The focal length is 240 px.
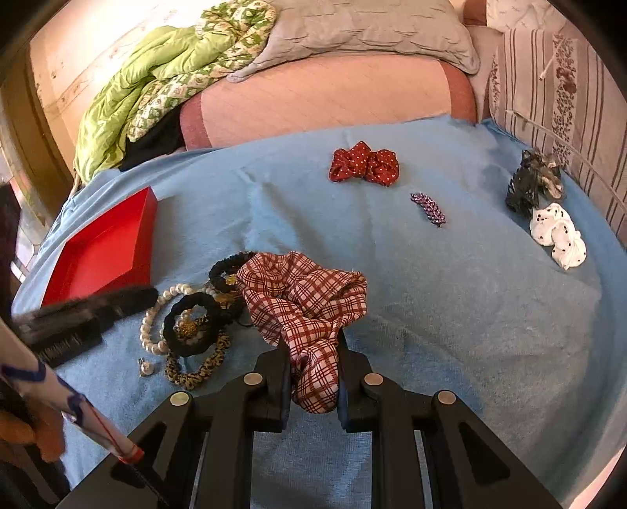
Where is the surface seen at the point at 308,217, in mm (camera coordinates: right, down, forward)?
(-1, -58, 256)

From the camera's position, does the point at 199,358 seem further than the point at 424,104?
No

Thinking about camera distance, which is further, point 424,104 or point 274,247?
point 424,104

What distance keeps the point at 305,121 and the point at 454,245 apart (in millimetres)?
460

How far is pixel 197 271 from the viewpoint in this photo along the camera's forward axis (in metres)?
0.231

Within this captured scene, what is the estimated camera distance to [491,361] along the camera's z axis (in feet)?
0.406

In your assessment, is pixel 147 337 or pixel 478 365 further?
pixel 147 337

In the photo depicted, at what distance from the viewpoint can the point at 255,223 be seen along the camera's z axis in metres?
0.264

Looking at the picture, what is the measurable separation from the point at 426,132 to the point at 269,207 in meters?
0.373

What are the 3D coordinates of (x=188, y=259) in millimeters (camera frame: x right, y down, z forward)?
(-135, -12, 245)

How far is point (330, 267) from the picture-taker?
0.674ft

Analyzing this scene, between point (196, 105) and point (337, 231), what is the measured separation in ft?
1.818

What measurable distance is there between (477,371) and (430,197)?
20.3cm

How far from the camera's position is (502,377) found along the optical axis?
0.113 metres

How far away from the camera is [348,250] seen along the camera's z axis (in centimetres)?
21.6

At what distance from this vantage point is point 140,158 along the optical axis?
1.765 feet

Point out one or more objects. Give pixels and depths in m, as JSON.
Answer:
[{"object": "blue cloth", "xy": [430, 313], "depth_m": 0.160}, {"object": "plaid scrunchie", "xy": [306, 298], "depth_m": 0.120}]

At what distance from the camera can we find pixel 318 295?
11.9cm
